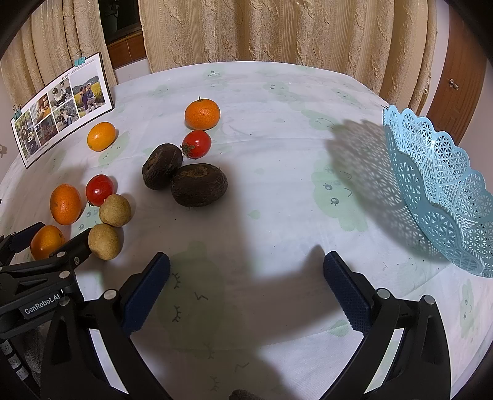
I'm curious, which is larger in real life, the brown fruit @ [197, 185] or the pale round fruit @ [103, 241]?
brown fruit

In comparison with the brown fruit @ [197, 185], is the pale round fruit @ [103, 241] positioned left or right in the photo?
left

